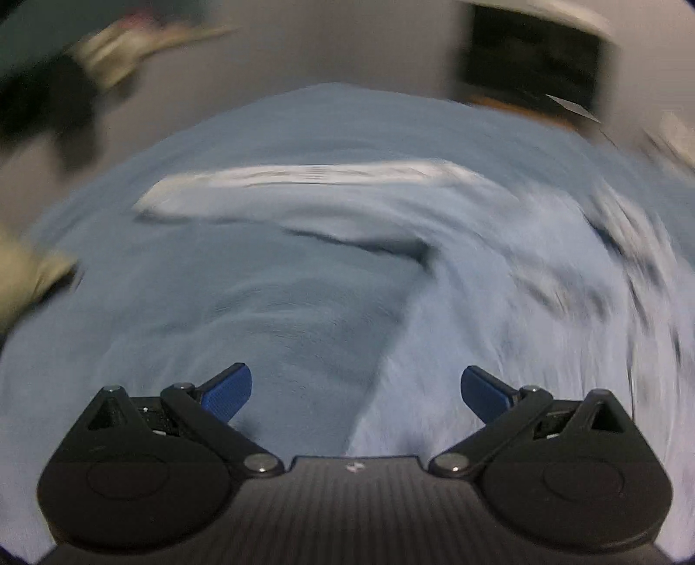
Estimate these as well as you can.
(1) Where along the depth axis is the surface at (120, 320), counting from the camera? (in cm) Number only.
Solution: 30.0
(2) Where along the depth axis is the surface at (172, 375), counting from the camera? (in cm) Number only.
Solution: 25.4
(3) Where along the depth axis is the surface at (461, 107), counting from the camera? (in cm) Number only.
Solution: 80.3
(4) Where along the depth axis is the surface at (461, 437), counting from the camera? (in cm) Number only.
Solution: 21.3
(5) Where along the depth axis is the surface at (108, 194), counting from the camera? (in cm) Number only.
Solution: 54.2
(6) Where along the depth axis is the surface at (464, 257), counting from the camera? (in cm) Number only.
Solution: 34.4
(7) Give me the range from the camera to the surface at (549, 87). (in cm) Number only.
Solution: 114.8
